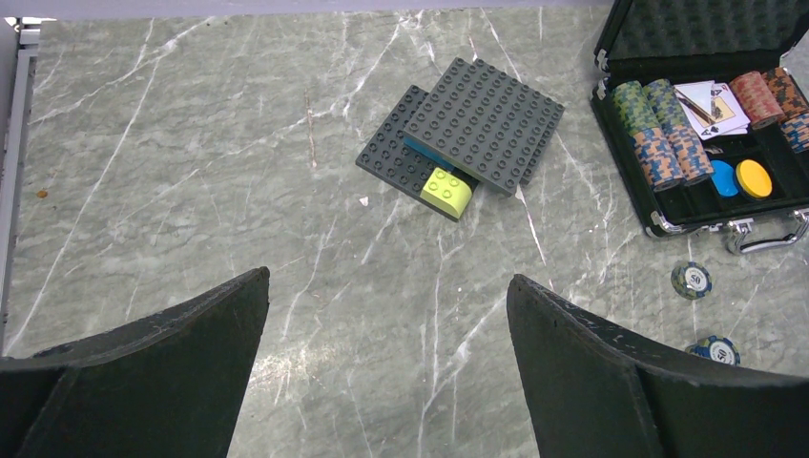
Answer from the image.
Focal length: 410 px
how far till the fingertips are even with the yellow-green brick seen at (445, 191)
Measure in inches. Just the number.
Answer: 8.6
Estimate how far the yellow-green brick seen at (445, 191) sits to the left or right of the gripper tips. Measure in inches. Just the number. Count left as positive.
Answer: -1.8
